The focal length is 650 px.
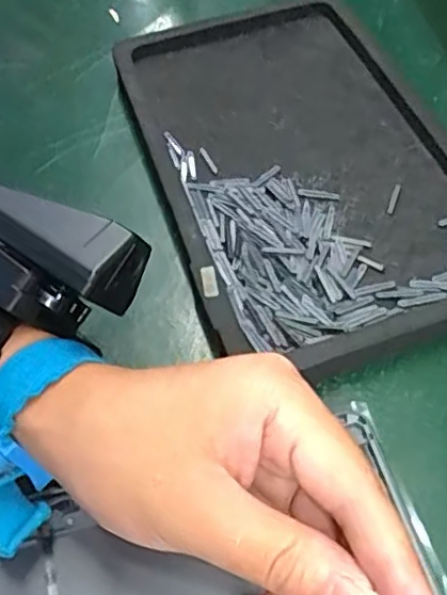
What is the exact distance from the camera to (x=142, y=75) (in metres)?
0.385

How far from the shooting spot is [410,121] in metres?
0.363

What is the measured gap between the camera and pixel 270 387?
0.642 ft

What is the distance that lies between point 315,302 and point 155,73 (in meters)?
0.182

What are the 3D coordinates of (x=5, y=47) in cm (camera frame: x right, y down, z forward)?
(-14.9, -17.1, 43.4)

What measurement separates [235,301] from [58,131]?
0.176 m

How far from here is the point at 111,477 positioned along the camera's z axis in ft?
0.652

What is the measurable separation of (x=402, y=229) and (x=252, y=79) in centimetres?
13.5

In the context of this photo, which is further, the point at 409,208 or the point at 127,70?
the point at 127,70

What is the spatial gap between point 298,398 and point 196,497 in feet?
0.131

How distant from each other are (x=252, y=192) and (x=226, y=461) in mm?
177

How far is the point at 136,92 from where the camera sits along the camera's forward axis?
0.374m

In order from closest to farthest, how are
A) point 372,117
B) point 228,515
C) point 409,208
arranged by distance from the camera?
1. point 228,515
2. point 409,208
3. point 372,117

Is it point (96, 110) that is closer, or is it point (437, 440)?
point (437, 440)

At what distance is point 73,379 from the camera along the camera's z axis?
22.1 cm

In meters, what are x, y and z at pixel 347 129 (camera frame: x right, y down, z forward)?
(0.070, -0.095, 0.361)

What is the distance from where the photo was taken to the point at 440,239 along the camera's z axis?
323 mm

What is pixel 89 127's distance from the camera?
1.282 feet

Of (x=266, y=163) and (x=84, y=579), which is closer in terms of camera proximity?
(x=84, y=579)

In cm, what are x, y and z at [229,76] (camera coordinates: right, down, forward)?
(0.4, -13.5, 38.8)

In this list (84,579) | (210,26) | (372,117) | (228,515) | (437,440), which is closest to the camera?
(228,515)

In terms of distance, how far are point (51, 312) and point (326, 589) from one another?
12.5 cm

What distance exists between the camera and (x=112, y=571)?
24.3cm
